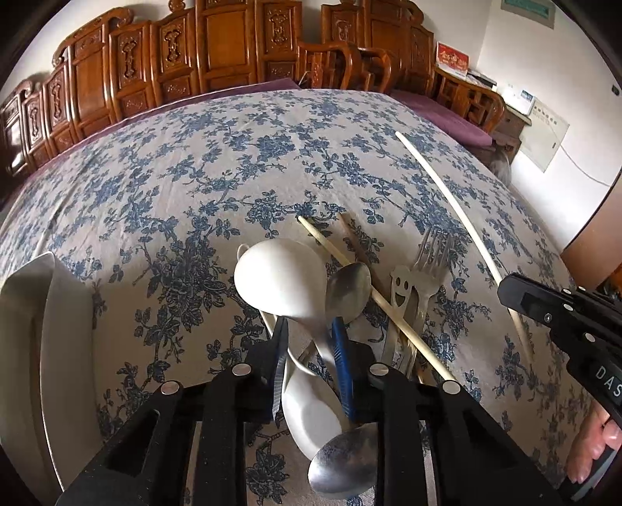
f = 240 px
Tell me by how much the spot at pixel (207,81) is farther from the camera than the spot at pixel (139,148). approx. 48.8 cm
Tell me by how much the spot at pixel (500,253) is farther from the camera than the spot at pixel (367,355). approx. 10.8 cm
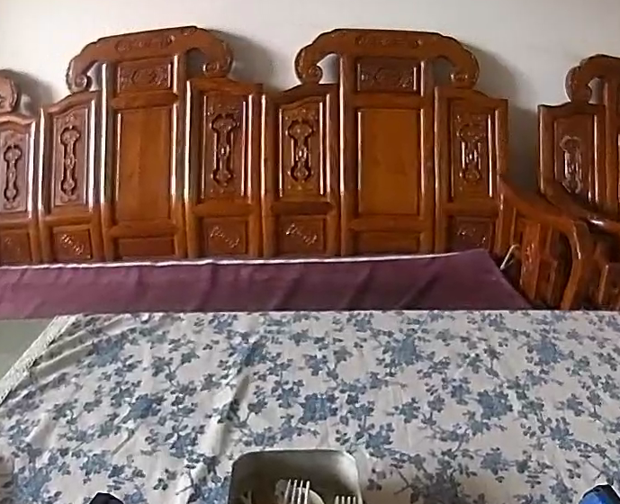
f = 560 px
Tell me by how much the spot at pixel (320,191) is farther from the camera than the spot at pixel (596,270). approx. 39.6 cm
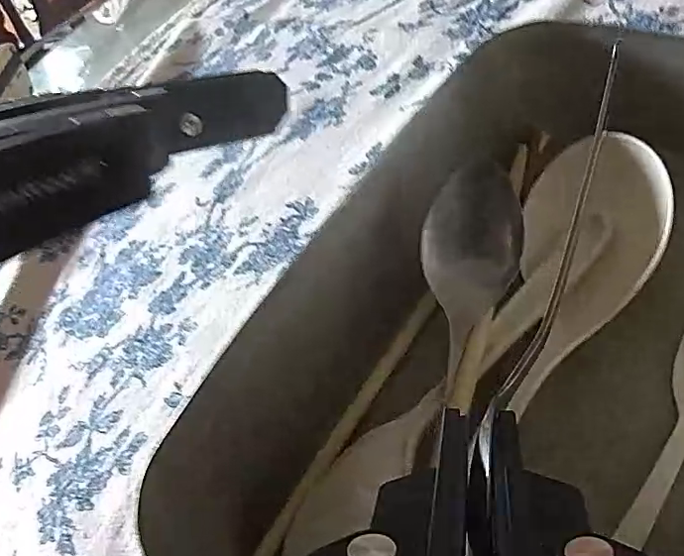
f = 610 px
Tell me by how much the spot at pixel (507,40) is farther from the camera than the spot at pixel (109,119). approx. 9.2 cm
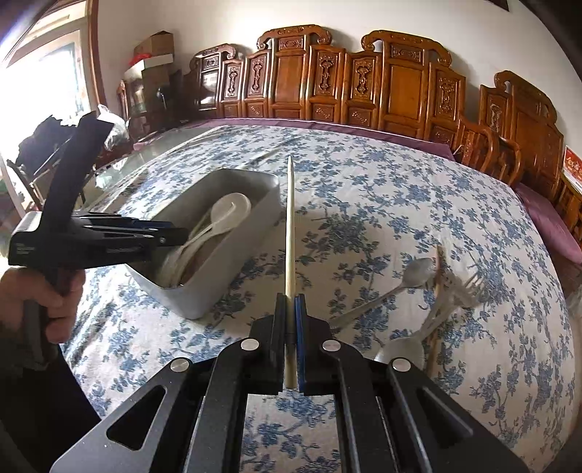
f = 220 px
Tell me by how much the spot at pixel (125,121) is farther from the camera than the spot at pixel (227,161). approx. 83.3 cm
